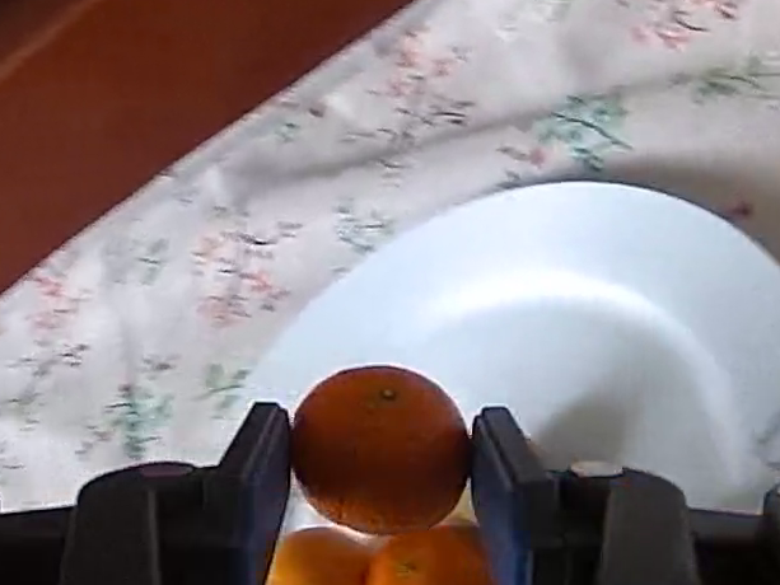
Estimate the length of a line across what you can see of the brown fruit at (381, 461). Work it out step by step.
Actual size ≈ 2.6 cm
Edges: (381, 366), (381, 534)
Size in the image = 534 - 366 = 168 px
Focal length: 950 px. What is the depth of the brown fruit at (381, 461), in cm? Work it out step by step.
Depth = focal length · actual size / size in the image = 950 · 2.6 / 168 = 14.7 cm
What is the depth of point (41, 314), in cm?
43.7
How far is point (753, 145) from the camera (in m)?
0.275
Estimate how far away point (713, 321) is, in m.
0.244
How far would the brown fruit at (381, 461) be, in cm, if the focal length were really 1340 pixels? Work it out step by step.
Depth = focal length · actual size / size in the image = 1340 · 2.6 / 168 = 20.7 cm
